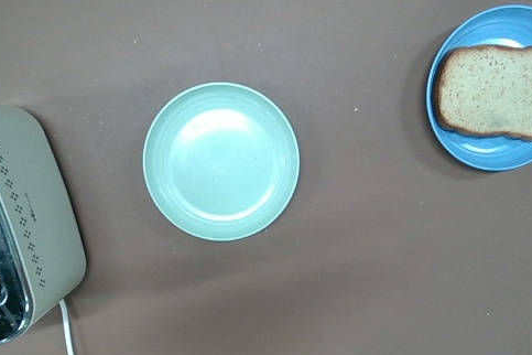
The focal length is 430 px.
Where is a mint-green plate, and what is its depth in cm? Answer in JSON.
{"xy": [220, 150], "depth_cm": 55.6}
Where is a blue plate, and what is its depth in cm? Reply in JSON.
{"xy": [505, 24], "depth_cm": 53.1}
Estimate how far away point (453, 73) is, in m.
0.523
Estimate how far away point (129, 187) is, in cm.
56.8
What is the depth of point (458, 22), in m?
0.537
